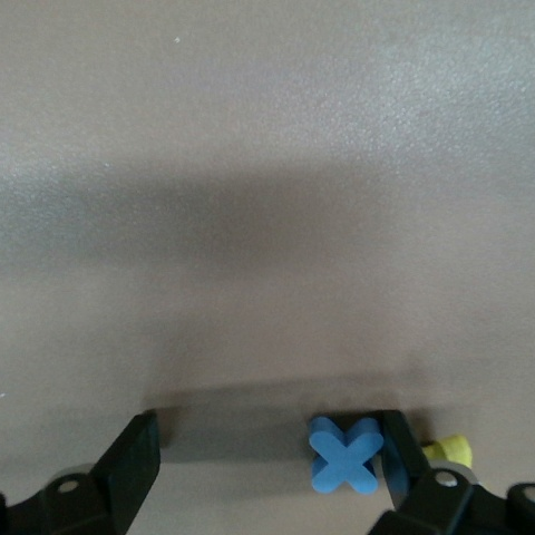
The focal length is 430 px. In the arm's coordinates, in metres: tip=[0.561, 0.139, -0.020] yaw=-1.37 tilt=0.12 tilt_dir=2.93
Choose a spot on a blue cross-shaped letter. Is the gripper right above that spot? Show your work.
Blue cross-shaped letter: at (344, 456)
Going straight down, the gripper lands at: (268, 426)
Gap right in the image ≈ 0.027 m
Gap up in the image ≈ 0.003 m
Image right, in the arm's axes = (cos(yaw), sin(yaw)) = (cos(-1.37), sin(-1.37)) = (0.199, -0.980)
Image up, in the arm's axes = (-sin(yaw), cos(yaw)) = (0.980, 0.199)
Move = gap right · image right + gap up · image up = 0.027 · (0.199, -0.980) + 0.003 · (0.980, 0.199) = (0.008, -0.026) m
Target = tip + move = (0.561, 0.139) + (0.008, -0.026) = (0.569, 0.113) m
Distance to move = √(0.008² + (-0.026)²) = 0.027 m
Lined up (within 0.02 m)? 0.027 ≥ 0.02, so no
